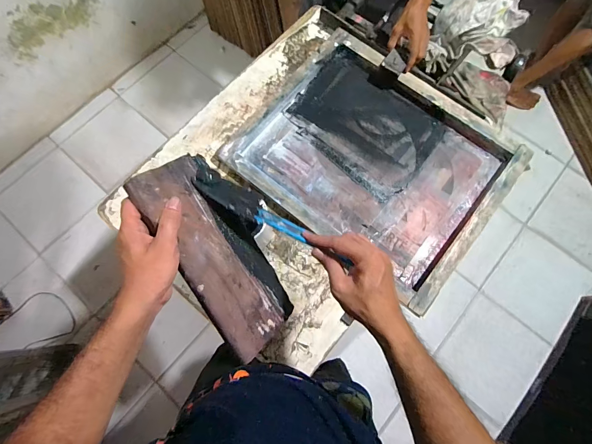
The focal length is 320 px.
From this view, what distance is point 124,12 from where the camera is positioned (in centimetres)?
155.1

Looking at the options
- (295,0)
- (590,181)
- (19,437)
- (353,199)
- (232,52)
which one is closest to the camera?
(19,437)

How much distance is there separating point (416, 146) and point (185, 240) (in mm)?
614

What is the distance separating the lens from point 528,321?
139.2 cm

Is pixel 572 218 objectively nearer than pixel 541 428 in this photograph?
No

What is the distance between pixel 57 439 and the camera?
0.290 metres

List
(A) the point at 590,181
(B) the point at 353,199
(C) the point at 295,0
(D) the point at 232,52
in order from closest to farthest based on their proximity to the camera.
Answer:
(B) the point at 353,199, (C) the point at 295,0, (A) the point at 590,181, (D) the point at 232,52

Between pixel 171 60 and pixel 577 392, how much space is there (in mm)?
2394

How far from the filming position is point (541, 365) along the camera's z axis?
4.342 feet

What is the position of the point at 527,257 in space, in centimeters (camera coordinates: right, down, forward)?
(104.7, 16.0, 143.0)

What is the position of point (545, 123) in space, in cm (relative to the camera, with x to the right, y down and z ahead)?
(130.0, -51.2, 164.8)

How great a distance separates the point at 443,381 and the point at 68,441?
37.7 centimetres

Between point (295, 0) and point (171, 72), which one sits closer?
point (295, 0)

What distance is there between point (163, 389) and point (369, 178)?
1.224 meters

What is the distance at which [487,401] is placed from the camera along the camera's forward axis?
1.257 m

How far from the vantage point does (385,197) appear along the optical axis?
0.733m

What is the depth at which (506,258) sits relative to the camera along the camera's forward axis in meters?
1.444

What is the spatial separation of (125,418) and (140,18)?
6.168 ft

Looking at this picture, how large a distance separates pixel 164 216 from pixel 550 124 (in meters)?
1.992

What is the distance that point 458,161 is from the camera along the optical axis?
2.501ft

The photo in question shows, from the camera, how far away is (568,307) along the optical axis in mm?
1390

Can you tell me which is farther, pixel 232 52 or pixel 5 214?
pixel 232 52

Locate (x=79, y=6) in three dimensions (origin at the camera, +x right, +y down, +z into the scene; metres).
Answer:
(-0.960, -0.956, 1.401)
